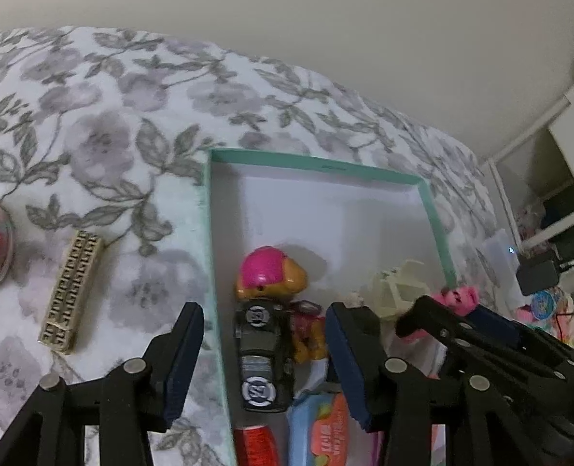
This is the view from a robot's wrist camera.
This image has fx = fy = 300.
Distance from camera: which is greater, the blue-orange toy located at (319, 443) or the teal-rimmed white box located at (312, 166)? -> The teal-rimmed white box is the farther one.
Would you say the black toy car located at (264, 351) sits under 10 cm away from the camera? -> no
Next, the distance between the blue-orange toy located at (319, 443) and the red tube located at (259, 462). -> Straight line: 4.1 cm.
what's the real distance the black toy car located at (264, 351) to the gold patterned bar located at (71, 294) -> The distance is about 12.2 cm.
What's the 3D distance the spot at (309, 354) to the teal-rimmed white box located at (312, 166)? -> Around 15.1 cm, point to point.
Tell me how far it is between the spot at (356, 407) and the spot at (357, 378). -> Close to 0.9 cm.
